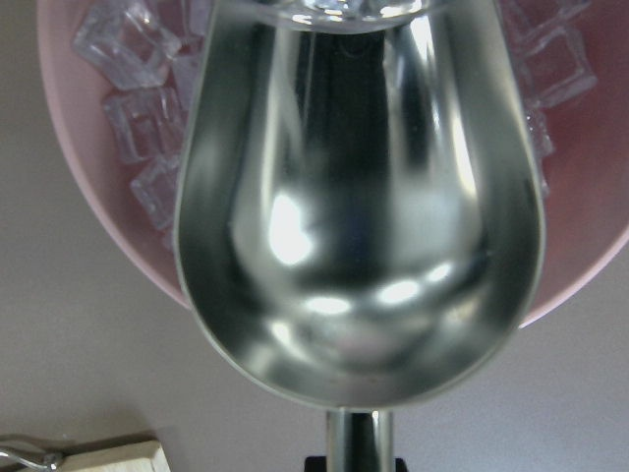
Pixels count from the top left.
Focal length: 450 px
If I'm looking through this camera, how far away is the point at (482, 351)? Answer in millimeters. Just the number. 165
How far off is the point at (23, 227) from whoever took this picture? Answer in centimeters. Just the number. 25.2
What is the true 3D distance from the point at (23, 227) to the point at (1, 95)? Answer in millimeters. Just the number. 70
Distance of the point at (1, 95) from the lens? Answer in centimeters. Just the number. 23.5
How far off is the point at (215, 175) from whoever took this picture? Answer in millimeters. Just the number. 187
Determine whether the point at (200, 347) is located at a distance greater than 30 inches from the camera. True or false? False.
